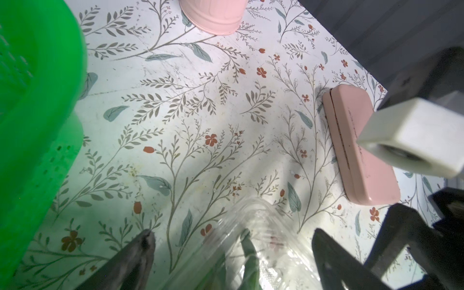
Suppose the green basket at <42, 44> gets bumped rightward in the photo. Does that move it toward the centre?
yes
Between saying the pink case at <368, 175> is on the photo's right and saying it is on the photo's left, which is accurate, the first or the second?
the first
